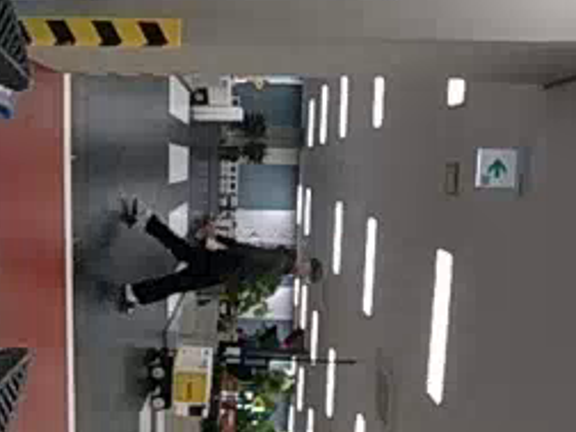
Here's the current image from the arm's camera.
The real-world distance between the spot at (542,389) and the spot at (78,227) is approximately 114.3 in.
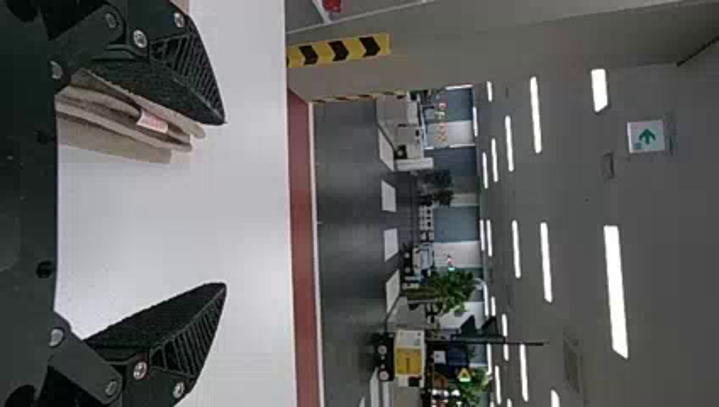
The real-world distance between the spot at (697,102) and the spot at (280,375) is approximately 119.5 in.
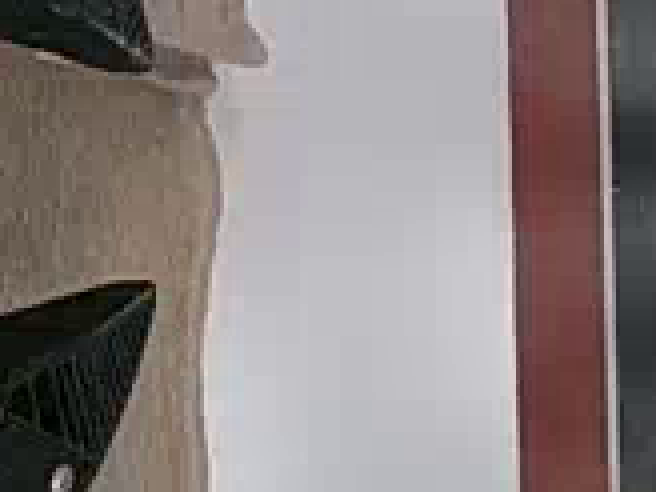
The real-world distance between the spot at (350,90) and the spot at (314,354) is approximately 4.3 in.
